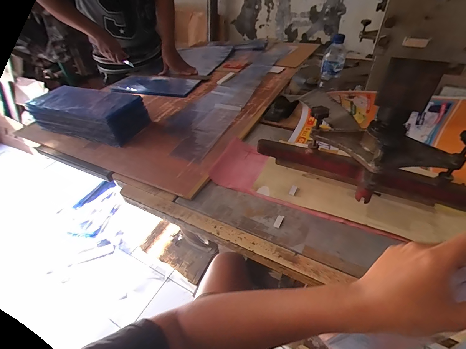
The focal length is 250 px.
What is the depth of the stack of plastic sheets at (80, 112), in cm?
84.1
